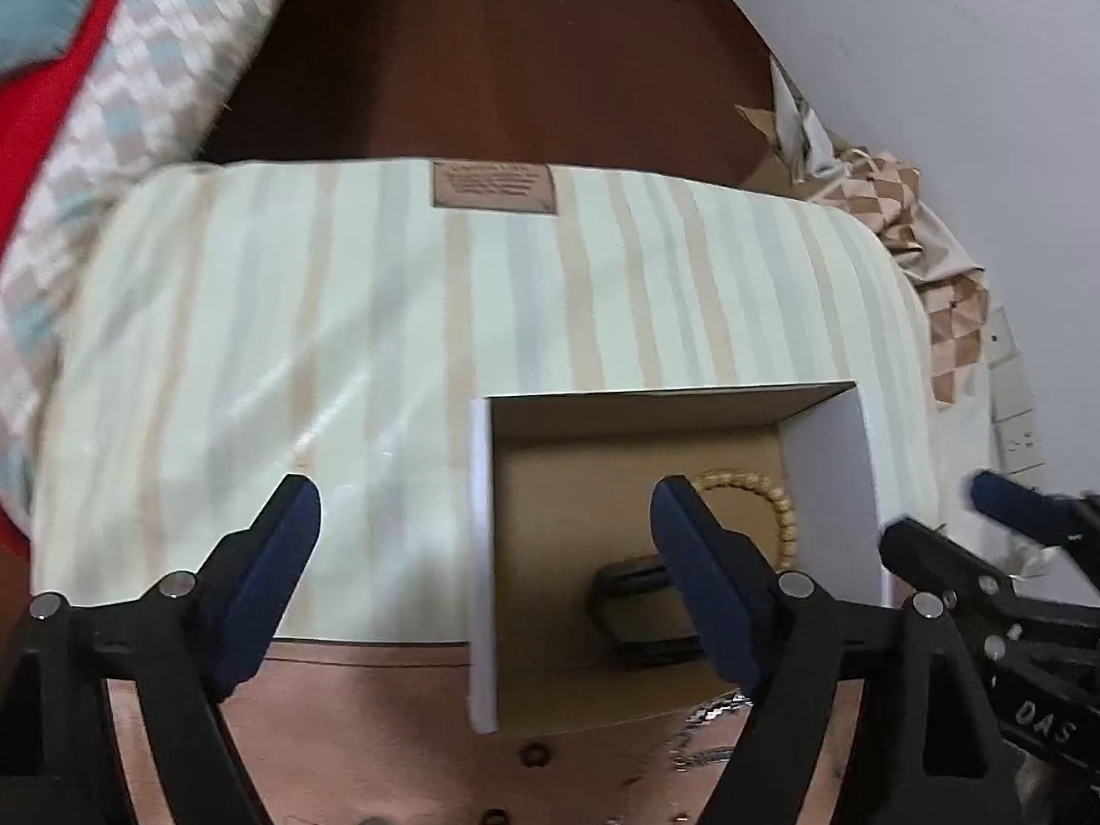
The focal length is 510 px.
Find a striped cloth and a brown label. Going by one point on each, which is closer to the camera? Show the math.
Striped cloth: pixel (354, 310), depth ≈ 25.8 cm
Brown label: pixel (493, 187), depth ≈ 29.5 cm
Compare the depths: 25.8 < 29.5
Closer: striped cloth
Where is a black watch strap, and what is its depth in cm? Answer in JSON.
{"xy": [645, 617], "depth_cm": 20.8}
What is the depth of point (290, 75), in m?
0.956
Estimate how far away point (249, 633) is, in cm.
7.2
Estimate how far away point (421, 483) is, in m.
0.229
